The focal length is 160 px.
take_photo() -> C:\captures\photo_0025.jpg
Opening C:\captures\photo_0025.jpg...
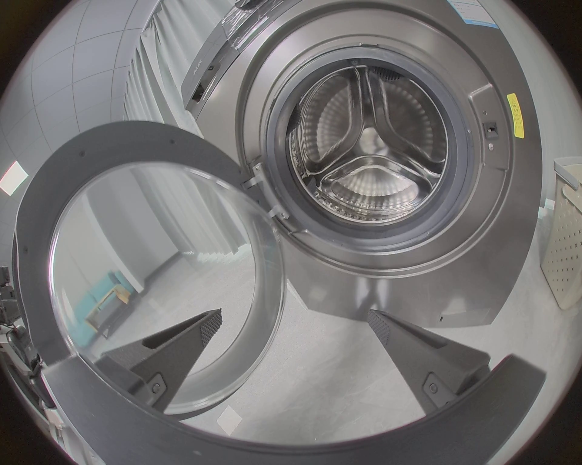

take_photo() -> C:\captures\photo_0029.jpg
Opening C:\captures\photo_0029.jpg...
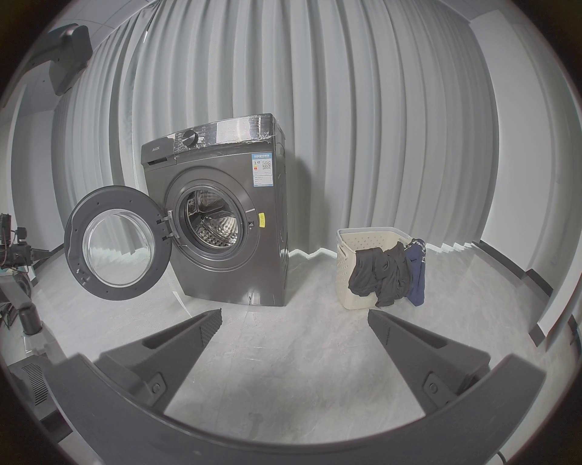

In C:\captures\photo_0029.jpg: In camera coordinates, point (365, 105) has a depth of 784mm.
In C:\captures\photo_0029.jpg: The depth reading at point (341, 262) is 735mm.
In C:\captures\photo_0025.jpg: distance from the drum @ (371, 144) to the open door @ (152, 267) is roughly 3352mm
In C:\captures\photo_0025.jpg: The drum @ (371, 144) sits 401mm from the camera.
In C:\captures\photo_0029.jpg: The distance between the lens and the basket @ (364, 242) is 828mm.
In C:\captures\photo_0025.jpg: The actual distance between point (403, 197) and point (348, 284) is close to 302mm.
